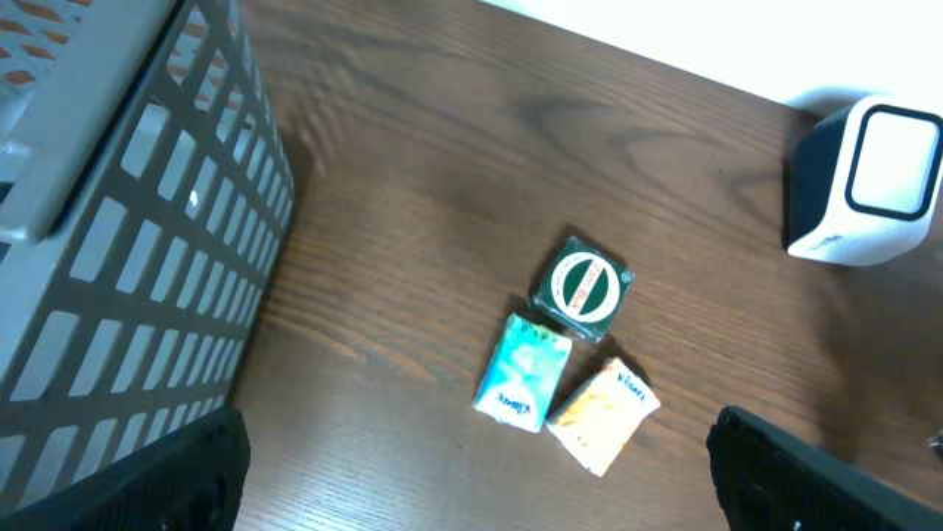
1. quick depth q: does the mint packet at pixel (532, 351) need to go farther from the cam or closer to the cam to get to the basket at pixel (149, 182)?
closer
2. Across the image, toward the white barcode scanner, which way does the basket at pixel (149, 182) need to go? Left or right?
right
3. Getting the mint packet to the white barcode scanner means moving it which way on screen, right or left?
right
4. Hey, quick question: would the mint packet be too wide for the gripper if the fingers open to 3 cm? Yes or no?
Yes
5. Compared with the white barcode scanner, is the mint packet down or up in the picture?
down
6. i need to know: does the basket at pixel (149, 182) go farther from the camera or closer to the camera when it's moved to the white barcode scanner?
farther
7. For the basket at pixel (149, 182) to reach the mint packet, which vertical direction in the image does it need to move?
down
